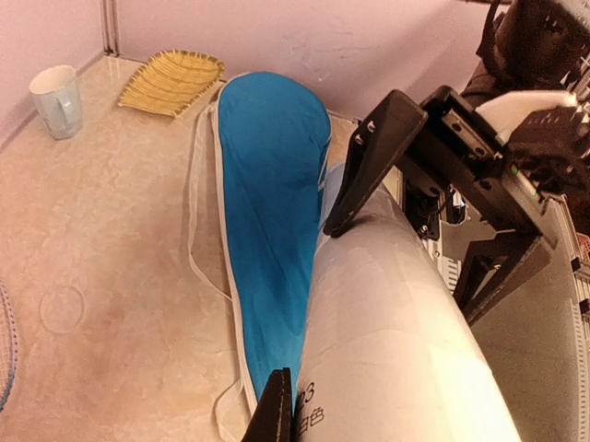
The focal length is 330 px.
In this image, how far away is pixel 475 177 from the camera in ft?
0.562

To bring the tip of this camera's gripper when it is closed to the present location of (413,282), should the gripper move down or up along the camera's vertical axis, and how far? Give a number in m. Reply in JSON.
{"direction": "up", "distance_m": 0.031}

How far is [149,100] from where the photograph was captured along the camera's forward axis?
520 mm

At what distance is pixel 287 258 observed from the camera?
408 mm

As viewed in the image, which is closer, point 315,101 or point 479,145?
point 479,145

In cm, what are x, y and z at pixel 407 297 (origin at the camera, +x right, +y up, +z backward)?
(3.2, -2.2, -8.9)

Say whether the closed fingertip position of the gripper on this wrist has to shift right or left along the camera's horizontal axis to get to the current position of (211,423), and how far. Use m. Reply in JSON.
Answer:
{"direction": "left", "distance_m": 0.093}

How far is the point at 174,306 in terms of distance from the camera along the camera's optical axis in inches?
14.36

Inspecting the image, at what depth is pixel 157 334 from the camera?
340 millimetres

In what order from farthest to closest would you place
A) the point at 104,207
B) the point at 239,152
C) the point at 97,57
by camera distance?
the point at 97,57 > the point at 239,152 > the point at 104,207

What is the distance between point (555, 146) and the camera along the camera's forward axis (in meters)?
0.094

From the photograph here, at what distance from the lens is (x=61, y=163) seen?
0.429m

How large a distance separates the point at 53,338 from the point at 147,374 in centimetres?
12.9

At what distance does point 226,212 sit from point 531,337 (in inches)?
21.86

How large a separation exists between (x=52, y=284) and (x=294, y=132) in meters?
0.452

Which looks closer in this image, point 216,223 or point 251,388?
point 251,388

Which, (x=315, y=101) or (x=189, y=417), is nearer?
(x=189, y=417)

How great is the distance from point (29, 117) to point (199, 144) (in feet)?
1.241

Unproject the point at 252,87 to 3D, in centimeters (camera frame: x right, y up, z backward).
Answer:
(-8.6, 26.5, -60.0)

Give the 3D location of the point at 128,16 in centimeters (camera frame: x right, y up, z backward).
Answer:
(-39.9, 49.1, -59.8)

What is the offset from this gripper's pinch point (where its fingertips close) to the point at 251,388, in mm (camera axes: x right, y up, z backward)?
(-49, -127, -220)

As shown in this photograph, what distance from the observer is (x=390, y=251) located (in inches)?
4.73

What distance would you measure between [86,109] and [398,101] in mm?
595

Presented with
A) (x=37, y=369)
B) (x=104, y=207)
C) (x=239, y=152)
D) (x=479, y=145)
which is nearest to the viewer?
(x=479, y=145)

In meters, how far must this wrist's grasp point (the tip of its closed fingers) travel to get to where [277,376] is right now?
0.012

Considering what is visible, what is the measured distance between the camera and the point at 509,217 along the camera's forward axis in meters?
0.166

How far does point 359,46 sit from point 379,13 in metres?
0.084
